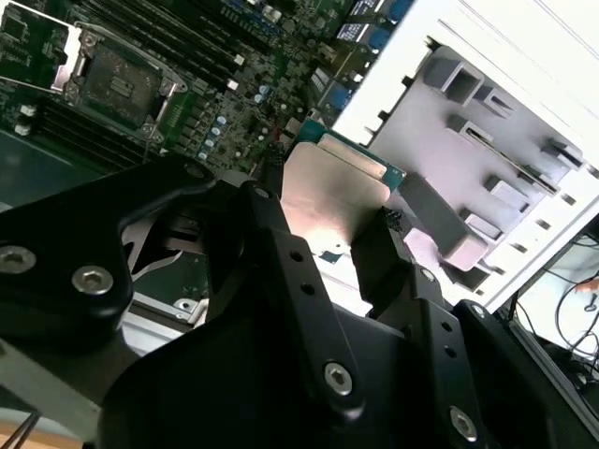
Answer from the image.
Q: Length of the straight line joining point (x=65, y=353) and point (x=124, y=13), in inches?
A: ~13.3 in
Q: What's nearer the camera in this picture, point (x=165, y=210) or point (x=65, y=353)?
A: point (x=65, y=353)
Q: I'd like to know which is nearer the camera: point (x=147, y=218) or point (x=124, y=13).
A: point (x=147, y=218)
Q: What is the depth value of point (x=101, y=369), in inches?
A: ~2.4 in
